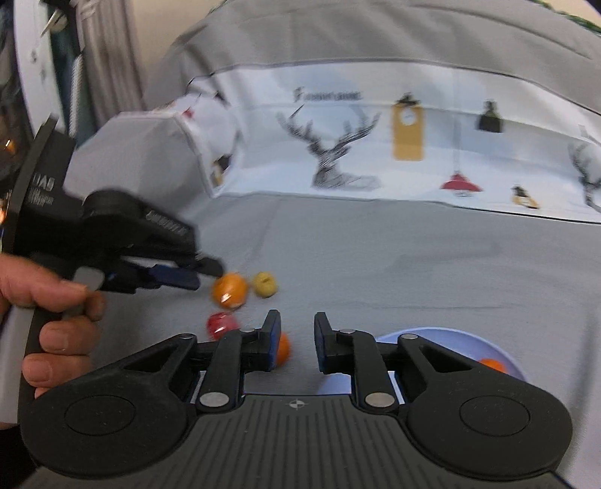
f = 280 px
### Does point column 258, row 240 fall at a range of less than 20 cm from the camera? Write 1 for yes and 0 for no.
0

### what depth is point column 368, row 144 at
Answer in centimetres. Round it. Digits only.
51

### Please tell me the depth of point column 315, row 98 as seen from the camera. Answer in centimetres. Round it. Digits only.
50

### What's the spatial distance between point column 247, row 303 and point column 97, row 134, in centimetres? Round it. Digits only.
40

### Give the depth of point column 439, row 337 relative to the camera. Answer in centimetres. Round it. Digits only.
22

